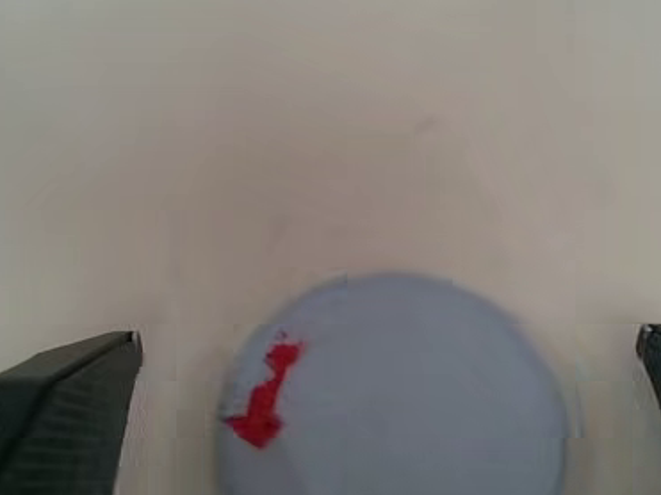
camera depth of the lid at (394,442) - 9 centimetres
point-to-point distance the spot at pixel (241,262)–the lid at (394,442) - 4 centimetres
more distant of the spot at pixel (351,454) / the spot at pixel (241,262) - the spot at pixel (241,262)
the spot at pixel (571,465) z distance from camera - 9 centimetres
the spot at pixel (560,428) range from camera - 10 centimetres
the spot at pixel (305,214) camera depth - 13 centimetres
